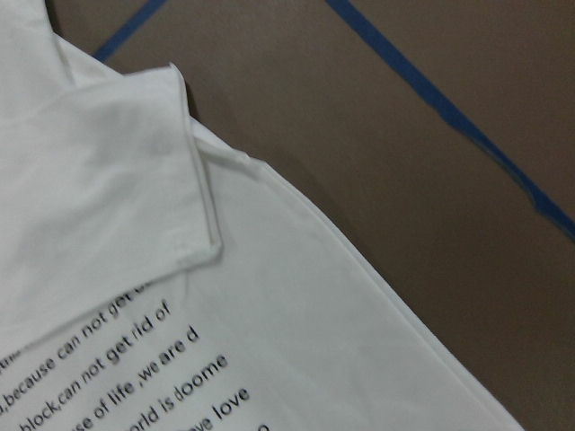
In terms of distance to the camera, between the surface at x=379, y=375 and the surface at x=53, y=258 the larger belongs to the surface at x=53, y=258.
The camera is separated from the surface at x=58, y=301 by 10.6 in.
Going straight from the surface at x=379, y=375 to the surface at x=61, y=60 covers 11.1 in.
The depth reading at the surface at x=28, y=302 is 10.8 in.
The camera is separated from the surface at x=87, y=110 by 10.6 in.
